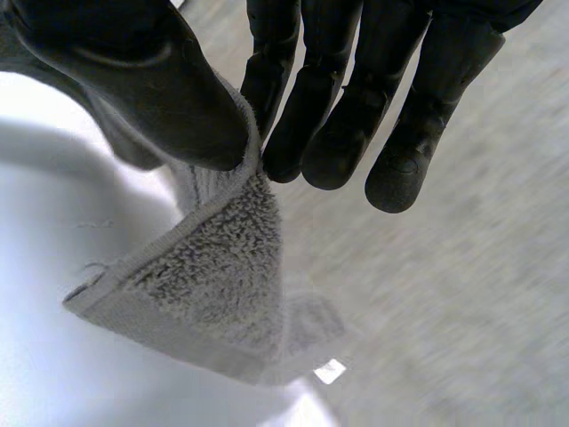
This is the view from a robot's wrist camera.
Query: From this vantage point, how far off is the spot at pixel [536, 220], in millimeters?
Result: I'd say 496 millimeters.
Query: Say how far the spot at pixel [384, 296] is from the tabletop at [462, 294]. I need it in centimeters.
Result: About 11.5 centimeters.
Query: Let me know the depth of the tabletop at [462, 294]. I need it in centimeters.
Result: Approximately 52.2 centimeters.
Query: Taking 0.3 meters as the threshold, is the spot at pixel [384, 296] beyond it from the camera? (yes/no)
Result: Yes
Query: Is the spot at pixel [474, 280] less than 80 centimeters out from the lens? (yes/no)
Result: Yes
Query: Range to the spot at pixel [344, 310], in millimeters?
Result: Roughly 592 millimeters from the viewpoint.
